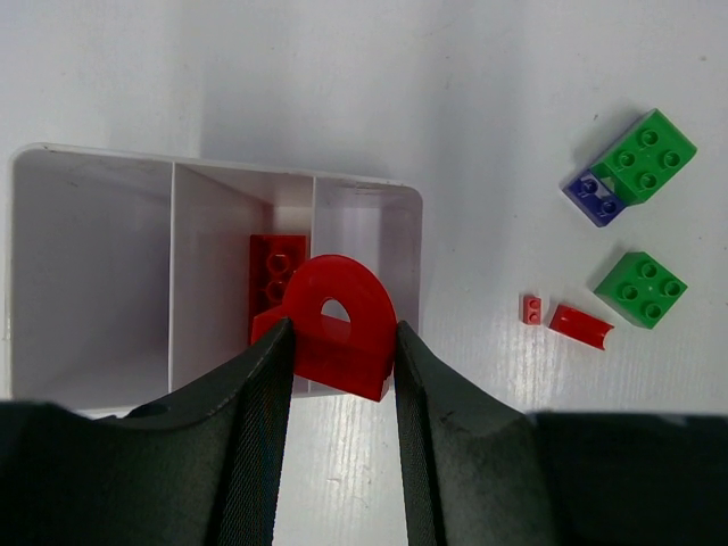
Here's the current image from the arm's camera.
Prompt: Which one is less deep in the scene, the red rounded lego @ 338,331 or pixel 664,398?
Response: The red rounded lego @ 338,331 is nearer the lens.

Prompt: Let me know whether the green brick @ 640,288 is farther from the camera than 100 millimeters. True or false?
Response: true

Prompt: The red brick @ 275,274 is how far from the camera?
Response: 25.3 centimeters or so.

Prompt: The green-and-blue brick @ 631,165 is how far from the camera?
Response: Depth: 23.1 centimeters.

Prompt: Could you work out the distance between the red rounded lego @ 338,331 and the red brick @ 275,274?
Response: That's roughly 11.8 centimeters.

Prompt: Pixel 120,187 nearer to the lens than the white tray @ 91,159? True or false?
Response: false

